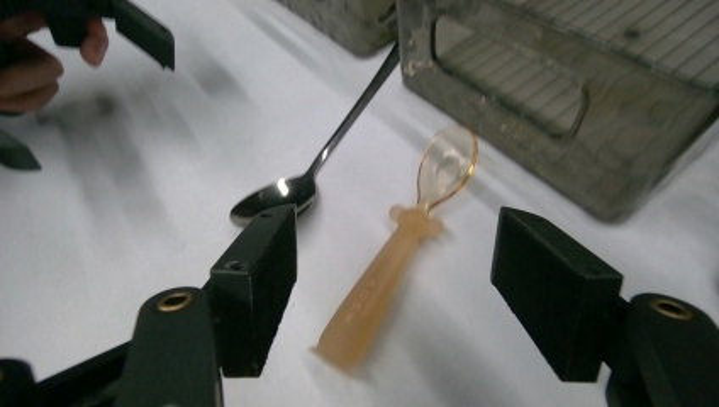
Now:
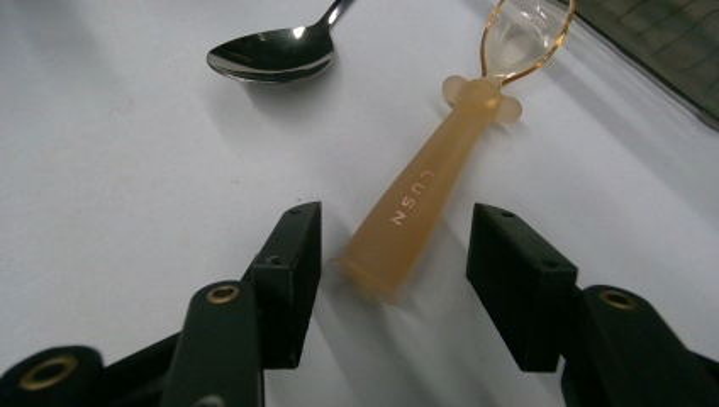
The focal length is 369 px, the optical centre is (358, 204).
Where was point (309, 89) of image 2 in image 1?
[300, 222]
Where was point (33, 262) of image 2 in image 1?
hidden
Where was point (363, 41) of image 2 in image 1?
[337, 182]
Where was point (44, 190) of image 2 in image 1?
[131, 311]
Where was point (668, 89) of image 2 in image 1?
[561, 194]
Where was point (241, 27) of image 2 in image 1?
[255, 182]
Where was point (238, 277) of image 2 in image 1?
hidden
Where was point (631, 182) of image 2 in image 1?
hidden
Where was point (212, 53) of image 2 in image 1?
[233, 211]
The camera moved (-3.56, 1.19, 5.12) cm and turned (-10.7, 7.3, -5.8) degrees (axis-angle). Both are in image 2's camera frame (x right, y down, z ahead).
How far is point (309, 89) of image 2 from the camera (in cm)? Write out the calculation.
Same point in image 1: (300, 222)
Lens distortion: small
With the camera's turn undone = (300, 222) rotated by (10.7, -7.3, 5.8) degrees = (252, 144)
Parallax in x = 252 - 309 = -57 px
Pixels from centre = 252 - 358 = -106 px
Depth = (focal length * move right - pixels from centre * move ahead) / parallax = (369 * (-3.56) - (-106) * 5.12) / (-57) = (-1313.64 - (-542.72)) / (-57) = -770.92 / (-57) = 13.5 cm
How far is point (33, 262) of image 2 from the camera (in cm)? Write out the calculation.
Same point in image 1: hidden, so can't triangulate
Estimated depth ~ 11.0 cm
